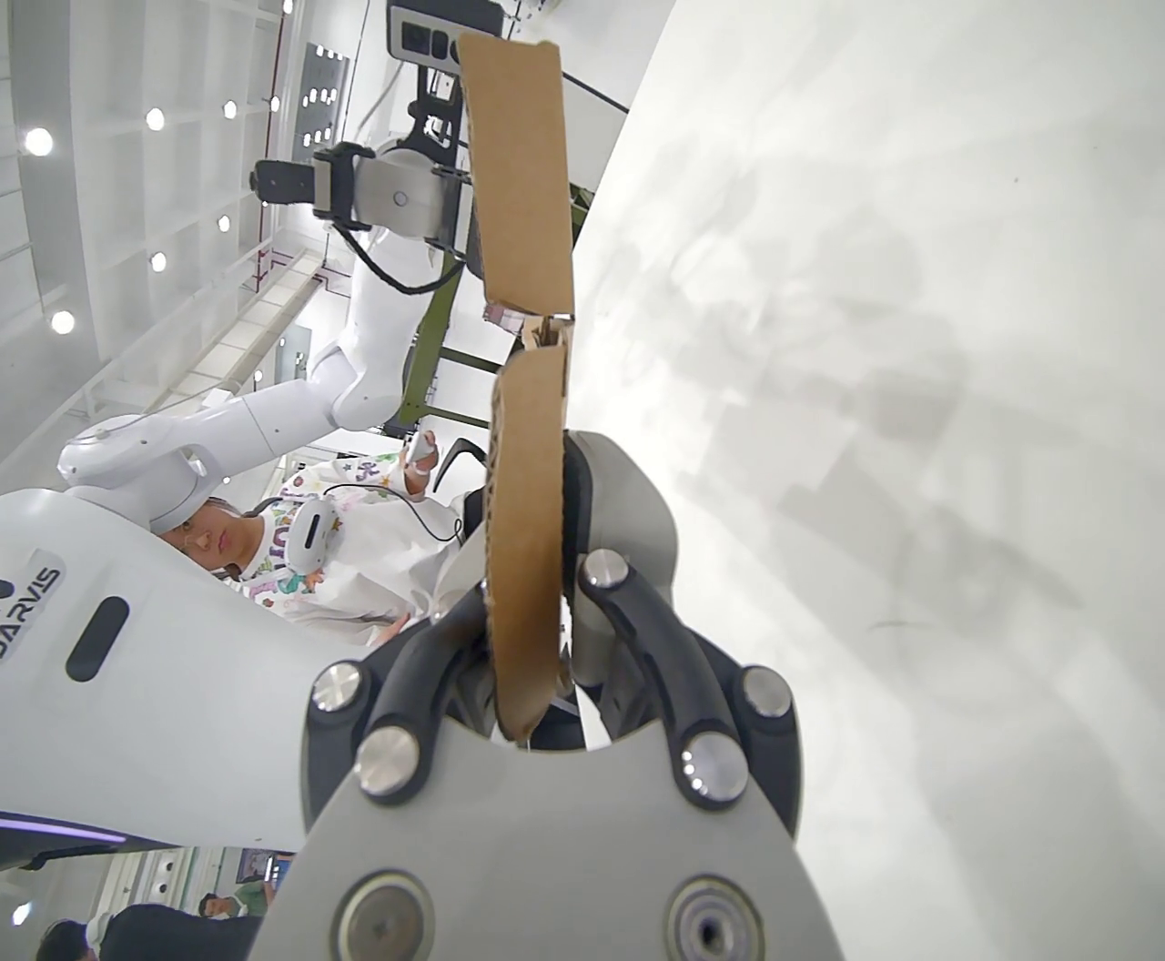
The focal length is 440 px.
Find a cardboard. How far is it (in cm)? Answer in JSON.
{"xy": [511, 81], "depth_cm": 7.7}
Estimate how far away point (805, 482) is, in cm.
23.1
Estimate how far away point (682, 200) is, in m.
0.400
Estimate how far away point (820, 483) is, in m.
0.223
